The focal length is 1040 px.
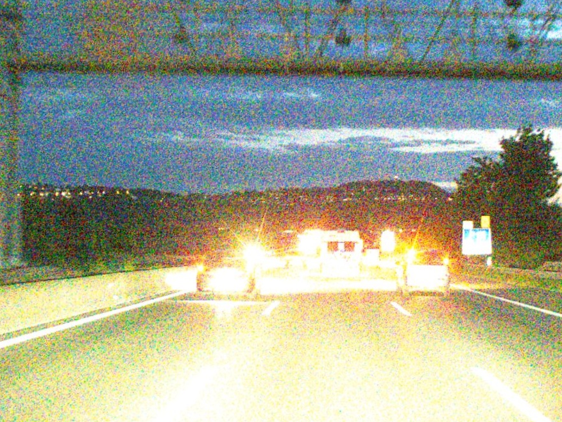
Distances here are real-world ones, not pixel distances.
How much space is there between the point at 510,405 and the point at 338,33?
1331cm

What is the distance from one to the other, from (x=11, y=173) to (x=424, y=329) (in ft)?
32.7

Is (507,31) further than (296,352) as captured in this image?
Yes

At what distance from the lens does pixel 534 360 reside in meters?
15.0

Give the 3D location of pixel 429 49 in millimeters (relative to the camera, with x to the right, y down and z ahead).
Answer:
(3245, -3348, 22621)

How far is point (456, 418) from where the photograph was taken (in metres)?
9.71

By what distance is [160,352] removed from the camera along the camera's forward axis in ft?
50.8

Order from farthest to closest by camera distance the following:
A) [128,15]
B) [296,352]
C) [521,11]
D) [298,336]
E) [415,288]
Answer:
[415,288] → [128,15] → [521,11] → [298,336] → [296,352]

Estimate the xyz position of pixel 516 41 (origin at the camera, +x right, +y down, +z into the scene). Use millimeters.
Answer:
(5060, -3480, 22210)

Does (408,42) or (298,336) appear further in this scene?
(408,42)

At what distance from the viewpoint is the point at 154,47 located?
23.9m

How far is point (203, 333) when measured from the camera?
1905cm

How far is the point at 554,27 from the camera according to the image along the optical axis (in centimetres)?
2374

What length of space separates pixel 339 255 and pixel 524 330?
29.8 meters

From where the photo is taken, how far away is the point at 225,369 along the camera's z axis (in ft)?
44.3

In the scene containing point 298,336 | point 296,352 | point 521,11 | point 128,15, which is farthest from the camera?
point 128,15

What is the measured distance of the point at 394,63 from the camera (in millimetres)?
22497

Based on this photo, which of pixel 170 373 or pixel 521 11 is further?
pixel 521 11

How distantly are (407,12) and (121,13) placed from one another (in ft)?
20.3

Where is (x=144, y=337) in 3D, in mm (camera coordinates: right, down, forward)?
(-2337, 2073, 17873)

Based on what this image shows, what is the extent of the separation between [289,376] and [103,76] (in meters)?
12.9

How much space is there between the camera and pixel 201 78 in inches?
949

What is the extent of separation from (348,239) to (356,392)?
129ft
